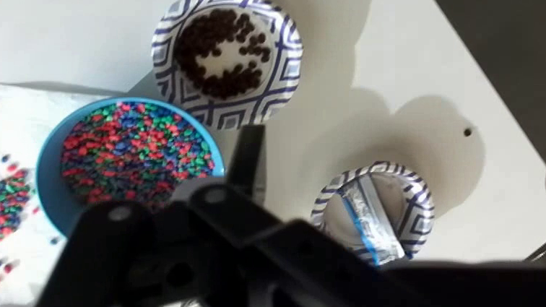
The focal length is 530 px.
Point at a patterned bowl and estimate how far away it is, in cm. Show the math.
Pixel: (236, 111)
Edge pixels: (163, 17), (292, 94)
Apparent size = √((292 − 163)² + (94 − 17)²) = 150 px
True size ≈ 14.9 cm
Depth = focal length × true size / apparent size = 530 × 14.9 / 150 = 52.6 cm
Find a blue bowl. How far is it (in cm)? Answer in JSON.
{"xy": [63, 207], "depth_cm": 52.5}
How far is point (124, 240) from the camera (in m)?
0.100
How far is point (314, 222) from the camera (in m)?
0.603
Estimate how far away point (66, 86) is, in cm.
54.0
